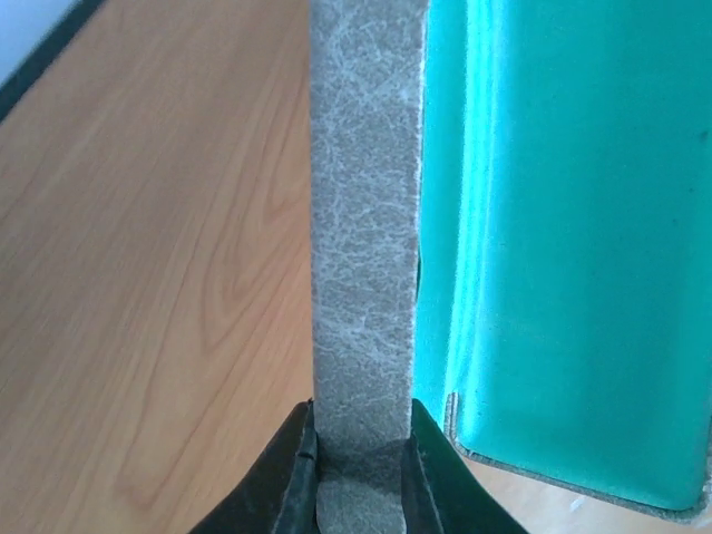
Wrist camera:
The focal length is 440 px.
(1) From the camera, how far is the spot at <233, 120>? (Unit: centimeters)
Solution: 32.2 centimeters from the camera.
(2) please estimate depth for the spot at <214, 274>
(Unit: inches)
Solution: That's 11.1 inches.
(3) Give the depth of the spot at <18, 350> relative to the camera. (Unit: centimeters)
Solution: The spot at <18, 350> sits about 25.2 centimeters away.
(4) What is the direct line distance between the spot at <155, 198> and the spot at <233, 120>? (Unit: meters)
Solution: ~0.082 meters
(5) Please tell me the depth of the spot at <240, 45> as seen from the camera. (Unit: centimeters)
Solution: 34.4 centimeters, roughly.
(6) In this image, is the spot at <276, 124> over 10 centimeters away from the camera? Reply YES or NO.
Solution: YES
